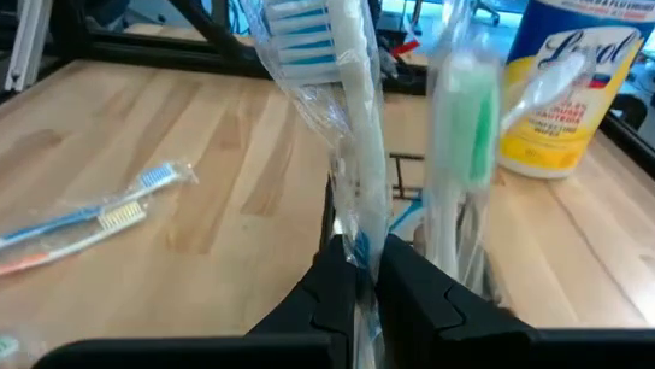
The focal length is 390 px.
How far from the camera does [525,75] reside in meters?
0.37

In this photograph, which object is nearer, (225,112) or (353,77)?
(353,77)

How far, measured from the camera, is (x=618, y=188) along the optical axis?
1.339 feet

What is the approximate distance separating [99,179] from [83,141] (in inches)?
2.83

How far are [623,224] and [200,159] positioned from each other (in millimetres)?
406

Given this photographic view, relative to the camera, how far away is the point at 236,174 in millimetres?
369

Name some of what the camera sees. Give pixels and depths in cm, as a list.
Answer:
- wrapped blue-bristled brush (335, 89): 9.2 cm

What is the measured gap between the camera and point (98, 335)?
0.23 meters

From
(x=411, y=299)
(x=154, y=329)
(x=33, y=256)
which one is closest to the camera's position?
(x=411, y=299)

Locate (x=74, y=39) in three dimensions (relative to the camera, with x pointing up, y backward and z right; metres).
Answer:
(0.194, -0.528, -0.339)

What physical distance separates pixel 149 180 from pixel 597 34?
1.297 feet

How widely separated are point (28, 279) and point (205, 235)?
113mm

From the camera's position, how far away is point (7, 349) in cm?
21.4

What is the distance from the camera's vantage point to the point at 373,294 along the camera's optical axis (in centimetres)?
9.5

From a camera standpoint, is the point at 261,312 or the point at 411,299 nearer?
the point at 411,299

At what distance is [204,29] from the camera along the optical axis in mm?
512

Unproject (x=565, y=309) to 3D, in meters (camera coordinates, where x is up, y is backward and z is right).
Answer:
(-0.089, -0.275, 0.171)

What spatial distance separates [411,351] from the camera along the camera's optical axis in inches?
2.78
